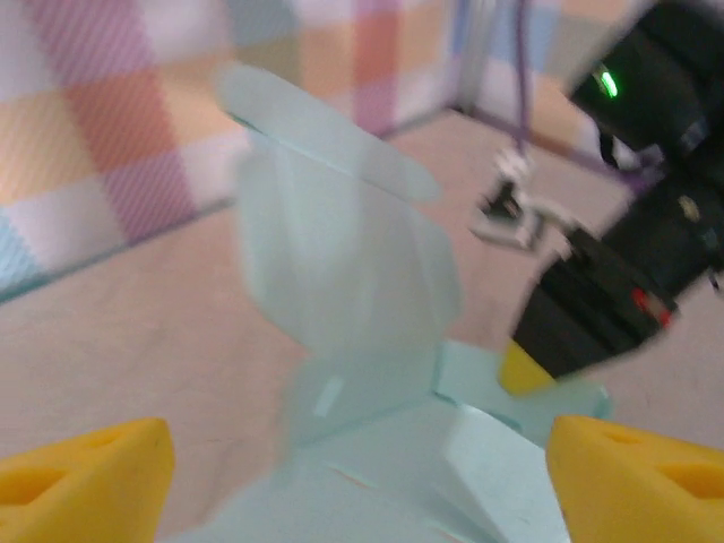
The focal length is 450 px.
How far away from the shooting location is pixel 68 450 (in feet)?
0.246

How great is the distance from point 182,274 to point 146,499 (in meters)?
0.405

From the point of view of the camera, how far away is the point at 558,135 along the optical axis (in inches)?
28.20

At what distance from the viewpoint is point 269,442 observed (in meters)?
0.332

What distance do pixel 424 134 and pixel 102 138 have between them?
45.6 centimetres

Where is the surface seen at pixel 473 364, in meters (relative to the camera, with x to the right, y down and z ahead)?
(0.078, 0.060, 0.292)

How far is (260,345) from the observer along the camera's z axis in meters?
0.398

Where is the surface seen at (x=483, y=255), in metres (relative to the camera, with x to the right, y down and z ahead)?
(0.142, -0.020, 0.493)

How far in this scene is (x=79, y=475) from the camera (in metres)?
0.067

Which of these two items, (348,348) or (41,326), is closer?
(348,348)

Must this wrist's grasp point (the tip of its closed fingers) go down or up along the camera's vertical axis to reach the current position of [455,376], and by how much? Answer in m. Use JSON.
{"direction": "down", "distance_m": 0.034}

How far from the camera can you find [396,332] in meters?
0.267

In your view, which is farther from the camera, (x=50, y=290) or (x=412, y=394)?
(x=50, y=290)

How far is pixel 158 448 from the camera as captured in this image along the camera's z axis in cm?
8.8

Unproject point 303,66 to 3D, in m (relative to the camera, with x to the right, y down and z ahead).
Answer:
(-0.065, -0.258, 0.551)

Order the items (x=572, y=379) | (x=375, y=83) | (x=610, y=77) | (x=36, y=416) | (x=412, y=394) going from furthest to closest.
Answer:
(x=375, y=83), (x=36, y=416), (x=412, y=394), (x=572, y=379), (x=610, y=77)

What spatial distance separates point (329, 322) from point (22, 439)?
0.930ft

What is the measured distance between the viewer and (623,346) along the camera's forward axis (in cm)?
23.5

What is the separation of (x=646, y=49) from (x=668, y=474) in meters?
0.221

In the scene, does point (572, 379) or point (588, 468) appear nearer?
point (588, 468)

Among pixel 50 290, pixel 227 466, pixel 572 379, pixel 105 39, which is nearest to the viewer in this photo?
pixel 572 379

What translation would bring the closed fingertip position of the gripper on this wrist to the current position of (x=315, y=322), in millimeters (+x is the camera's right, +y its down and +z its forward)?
(-19, -12, 111)

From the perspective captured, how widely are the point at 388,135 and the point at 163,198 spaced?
360mm

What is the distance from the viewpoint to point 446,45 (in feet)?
2.329

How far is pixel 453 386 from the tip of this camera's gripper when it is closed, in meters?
0.218

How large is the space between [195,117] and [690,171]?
457mm

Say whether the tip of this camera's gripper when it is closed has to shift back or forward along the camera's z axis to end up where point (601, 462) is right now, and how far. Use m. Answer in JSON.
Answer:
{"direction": "back", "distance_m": 0.018}
